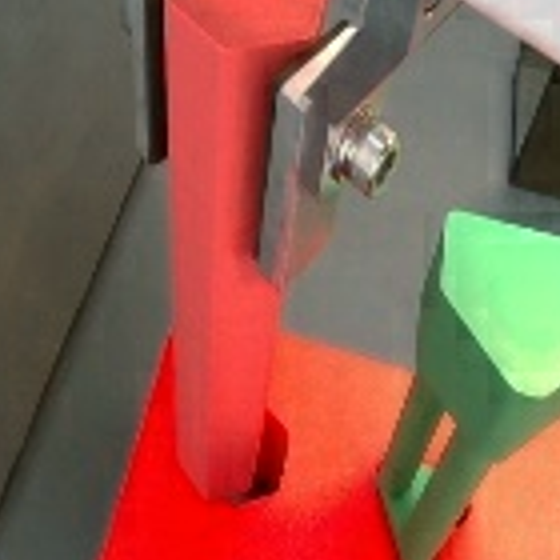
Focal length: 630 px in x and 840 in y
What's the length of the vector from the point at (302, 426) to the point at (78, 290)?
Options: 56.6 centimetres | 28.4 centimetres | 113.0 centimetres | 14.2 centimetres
14.2 centimetres
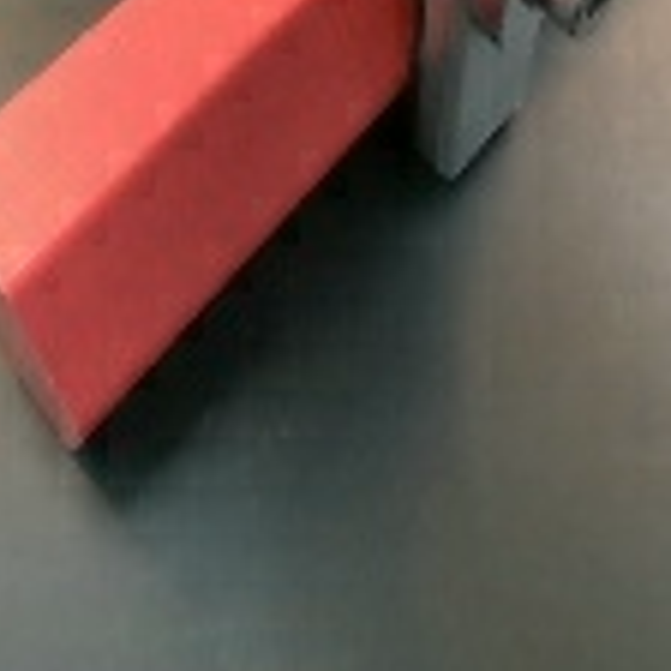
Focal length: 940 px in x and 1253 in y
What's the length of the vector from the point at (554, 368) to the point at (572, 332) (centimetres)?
0.5 centimetres
